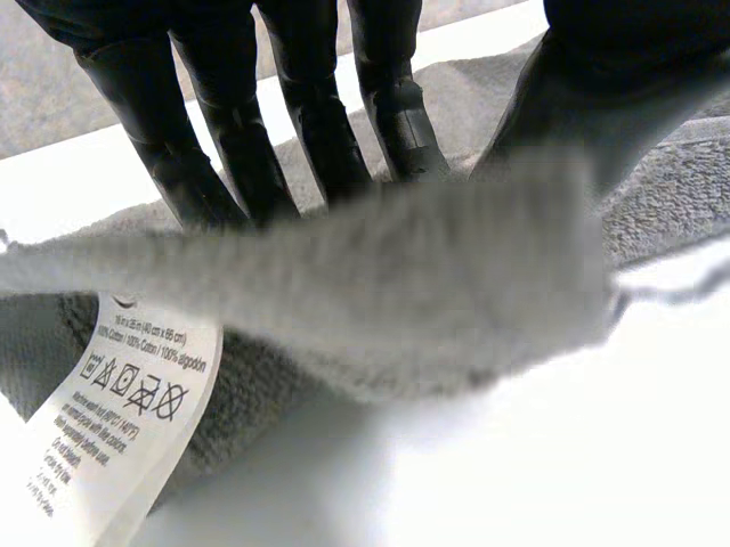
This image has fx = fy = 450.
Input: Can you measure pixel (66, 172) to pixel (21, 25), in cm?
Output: About 19 centimeters.
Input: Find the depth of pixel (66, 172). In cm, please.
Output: Depth: 44 centimeters.
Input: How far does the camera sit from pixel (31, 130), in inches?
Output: Depth: 21 inches.
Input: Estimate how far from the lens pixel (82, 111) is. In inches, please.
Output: Roughly 21 inches.
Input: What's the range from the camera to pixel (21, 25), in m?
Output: About 0.48 meters.
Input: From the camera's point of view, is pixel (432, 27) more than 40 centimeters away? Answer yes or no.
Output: yes
